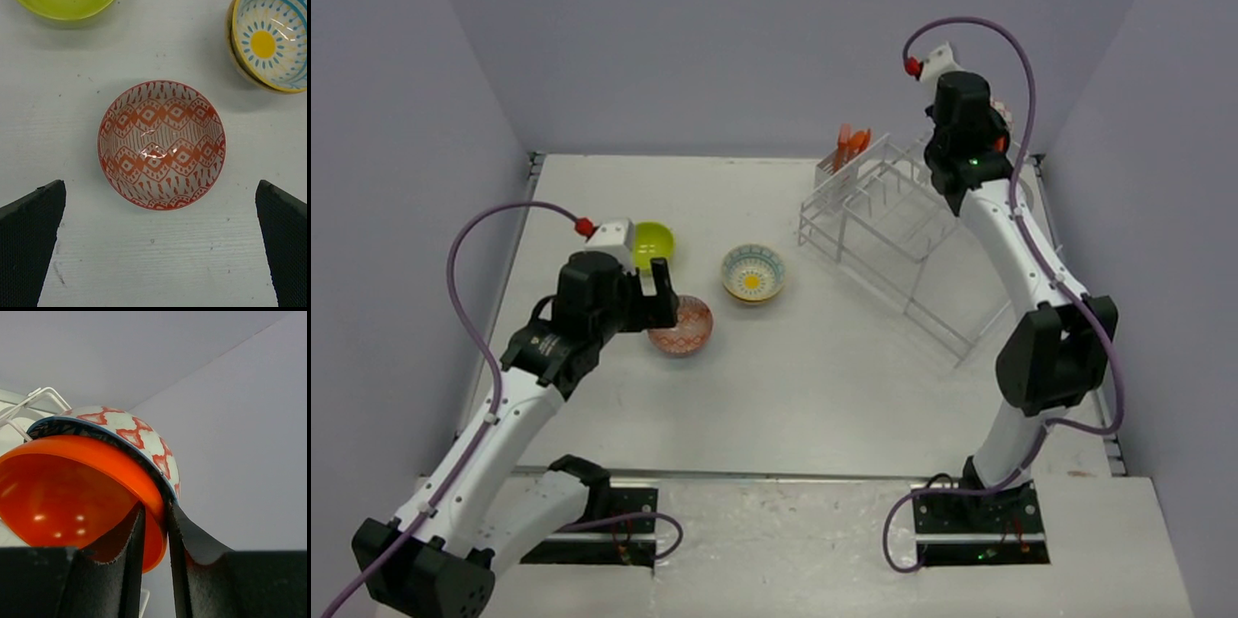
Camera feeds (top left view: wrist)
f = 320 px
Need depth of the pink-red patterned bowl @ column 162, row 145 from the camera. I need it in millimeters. 329 millimeters.
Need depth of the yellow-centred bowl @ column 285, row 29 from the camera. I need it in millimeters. 349 millimeters.
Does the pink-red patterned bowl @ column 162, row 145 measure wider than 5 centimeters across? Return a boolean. True
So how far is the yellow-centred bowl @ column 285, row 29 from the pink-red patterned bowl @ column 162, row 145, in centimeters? 19.0 centimeters.
